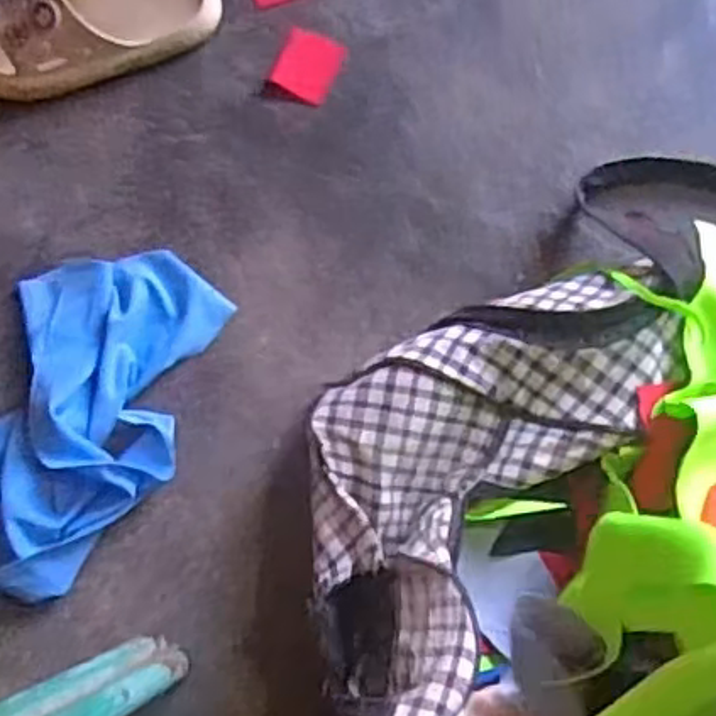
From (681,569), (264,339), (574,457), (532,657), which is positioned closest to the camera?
(681,569)

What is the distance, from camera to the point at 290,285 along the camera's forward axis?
2.483 feet

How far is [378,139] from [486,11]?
15.3cm

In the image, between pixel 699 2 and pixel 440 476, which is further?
pixel 699 2

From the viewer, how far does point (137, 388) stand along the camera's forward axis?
72.6cm

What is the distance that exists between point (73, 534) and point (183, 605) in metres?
0.095

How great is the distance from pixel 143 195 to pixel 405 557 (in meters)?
0.378

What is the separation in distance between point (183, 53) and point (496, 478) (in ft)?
1.470

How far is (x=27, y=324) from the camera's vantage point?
2.421ft

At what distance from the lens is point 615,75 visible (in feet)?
2.631

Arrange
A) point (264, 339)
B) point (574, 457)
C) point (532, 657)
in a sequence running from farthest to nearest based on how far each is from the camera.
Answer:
point (264, 339), point (574, 457), point (532, 657)

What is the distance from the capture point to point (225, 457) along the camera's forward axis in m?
0.715

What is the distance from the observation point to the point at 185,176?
30.77 inches

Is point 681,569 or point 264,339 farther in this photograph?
point 264,339

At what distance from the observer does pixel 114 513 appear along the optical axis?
692 millimetres

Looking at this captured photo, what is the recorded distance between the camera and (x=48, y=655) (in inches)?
26.91

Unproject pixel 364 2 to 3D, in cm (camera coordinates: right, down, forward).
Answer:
(0.6, -30.7, 81.9)

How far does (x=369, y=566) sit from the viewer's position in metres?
0.618

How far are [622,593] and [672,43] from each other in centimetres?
50.6

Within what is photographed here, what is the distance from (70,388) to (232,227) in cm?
18.4

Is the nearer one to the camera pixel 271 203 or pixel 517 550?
pixel 517 550

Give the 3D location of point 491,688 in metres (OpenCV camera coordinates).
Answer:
(0.085, 0.211, 0.612)

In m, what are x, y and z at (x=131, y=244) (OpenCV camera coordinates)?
(-0.185, -0.092, 0.765)
